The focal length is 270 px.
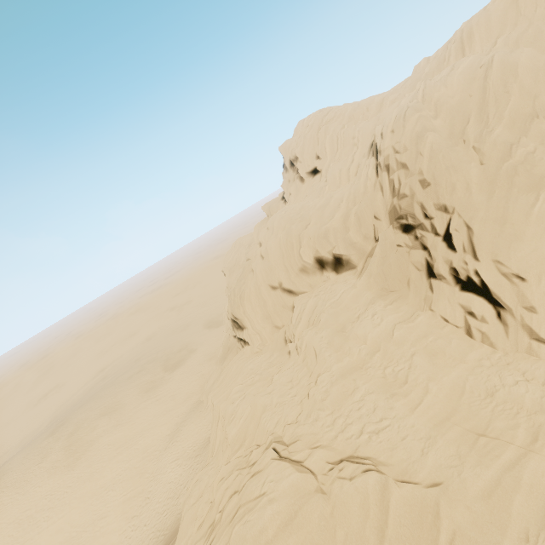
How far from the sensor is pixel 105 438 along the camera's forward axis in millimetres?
37562

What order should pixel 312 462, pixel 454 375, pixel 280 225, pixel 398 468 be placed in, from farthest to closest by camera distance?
pixel 280 225, pixel 454 375, pixel 312 462, pixel 398 468

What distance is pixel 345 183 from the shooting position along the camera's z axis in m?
24.0

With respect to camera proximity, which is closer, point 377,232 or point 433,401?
point 433,401

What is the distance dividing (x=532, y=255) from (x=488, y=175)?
563 cm

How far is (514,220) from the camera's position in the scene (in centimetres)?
1365

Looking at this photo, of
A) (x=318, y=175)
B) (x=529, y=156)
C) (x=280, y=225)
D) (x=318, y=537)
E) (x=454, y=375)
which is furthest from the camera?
(x=318, y=175)

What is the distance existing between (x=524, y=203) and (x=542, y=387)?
876 cm

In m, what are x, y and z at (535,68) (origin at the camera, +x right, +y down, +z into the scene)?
(17.16, -13.32, 17.80)

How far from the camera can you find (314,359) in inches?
651

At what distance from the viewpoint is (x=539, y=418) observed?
10297 millimetres

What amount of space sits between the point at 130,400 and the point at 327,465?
45276 mm

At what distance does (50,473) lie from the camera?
34.3 metres

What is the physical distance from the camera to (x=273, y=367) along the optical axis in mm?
20328

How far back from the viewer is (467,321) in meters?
15.1

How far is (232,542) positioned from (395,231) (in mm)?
18347

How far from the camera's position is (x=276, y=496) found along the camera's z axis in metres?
8.93

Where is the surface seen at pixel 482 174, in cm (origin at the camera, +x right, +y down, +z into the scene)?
(1213, -564, 1575)

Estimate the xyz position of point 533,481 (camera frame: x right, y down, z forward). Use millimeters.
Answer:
(7850, 6287, 8195)

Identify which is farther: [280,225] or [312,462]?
[280,225]

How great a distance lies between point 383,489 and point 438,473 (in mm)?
2099

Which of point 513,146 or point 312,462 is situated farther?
point 513,146

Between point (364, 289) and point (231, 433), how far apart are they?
12783 millimetres
